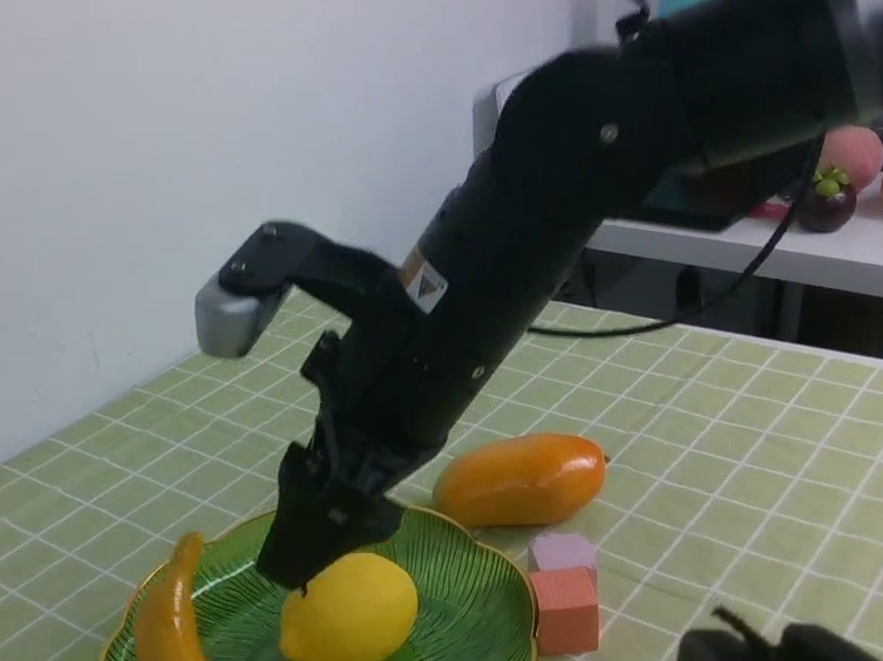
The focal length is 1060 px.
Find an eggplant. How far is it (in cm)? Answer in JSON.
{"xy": [827, 209], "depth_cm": 97.4}
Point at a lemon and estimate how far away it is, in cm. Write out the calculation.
Location: (347, 622)
Endpoints: (291, 660), (408, 574)
Span in pixels = √((408 − 291)² + (660 − 574)²) = 145 px
Real span ≈ 7.9 cm
Depth = focal length × real span / span in pixels = 1060 × 7.9 / 145 = 57.8 cm
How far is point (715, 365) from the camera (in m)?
0.825
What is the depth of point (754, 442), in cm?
73.7
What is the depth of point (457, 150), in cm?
111.3
